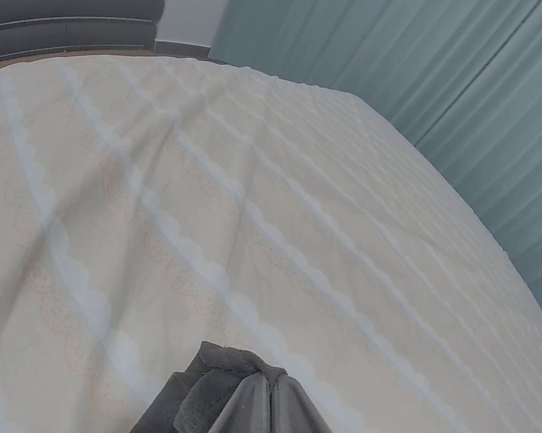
Seen from the camera, the spot at pixel <493, 336> lies at a depth of 315 mm.
The straight-line distance between the spot at pixel <413, 87> and the spot at pixel <105, 327> is 1463 mm.
Behind the spot at pixel <105, 327>, at a greater camera distance, sits the spot at pixel <423, 305>, by 149 mm.
Measured from the camera, the closer of the spot at pixel <390, 165> and the spot at pixel <413, 87> is the spot at pixel <390, 165>.
From the spot at pixel <493, 336> to the spot at pixel <366, 87> it is 1325 mm.
